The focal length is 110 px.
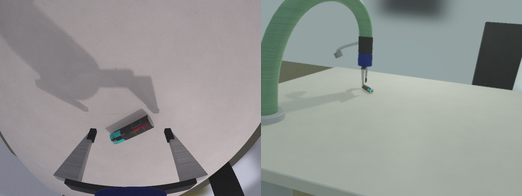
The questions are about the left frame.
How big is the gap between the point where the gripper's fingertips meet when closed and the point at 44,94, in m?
0.157

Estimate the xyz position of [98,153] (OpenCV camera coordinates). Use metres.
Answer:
(-0.070, 0.120, 0.221)

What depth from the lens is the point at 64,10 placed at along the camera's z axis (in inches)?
3.84

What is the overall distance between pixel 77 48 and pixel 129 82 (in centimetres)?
8.1

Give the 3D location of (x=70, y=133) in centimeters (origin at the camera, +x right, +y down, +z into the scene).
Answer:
(-12.0, 7.2, 19.6)

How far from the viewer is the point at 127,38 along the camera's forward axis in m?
0.119

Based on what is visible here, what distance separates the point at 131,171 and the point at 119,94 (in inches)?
9.08

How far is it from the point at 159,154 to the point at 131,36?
0.224 m

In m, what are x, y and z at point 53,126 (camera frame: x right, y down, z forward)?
(-0.158, 0.059, 0.190)

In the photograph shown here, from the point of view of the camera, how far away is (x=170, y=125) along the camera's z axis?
0.587ft

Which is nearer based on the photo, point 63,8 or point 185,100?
point 63,8

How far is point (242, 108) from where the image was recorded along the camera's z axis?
0.531ft

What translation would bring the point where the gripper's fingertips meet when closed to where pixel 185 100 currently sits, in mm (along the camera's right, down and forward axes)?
(83, -41, 8)

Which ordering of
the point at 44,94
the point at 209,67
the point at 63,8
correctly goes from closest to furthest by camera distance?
the point at 63,8
the point at 209,67
the point at 44,94

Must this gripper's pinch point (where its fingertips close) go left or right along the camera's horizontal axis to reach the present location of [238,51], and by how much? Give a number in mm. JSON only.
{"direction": "right", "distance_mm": 172}

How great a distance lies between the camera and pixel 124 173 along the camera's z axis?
0.267m

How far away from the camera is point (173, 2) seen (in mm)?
94

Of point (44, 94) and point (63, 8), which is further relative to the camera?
point (44, 94)

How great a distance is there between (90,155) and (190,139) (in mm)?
222

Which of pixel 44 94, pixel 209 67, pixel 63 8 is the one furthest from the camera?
pixel 44 94

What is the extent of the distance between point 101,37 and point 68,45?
4.6 cm

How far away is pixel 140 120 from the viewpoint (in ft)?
0.521

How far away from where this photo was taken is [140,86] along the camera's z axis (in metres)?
0.147

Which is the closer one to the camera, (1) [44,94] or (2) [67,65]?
(2) [67,65]

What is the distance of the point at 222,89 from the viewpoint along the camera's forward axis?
0.144 metres

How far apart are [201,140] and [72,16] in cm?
31.4
